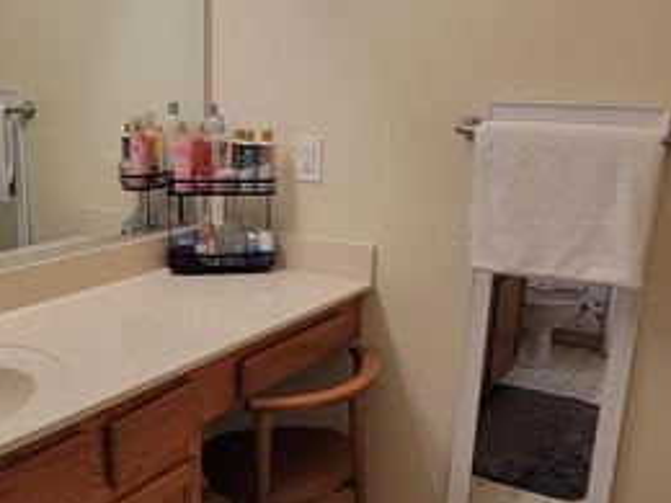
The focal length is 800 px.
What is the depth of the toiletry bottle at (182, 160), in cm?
212.7
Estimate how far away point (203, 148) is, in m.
2.133
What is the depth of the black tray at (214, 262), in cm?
215.0
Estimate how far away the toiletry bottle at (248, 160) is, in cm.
213.7
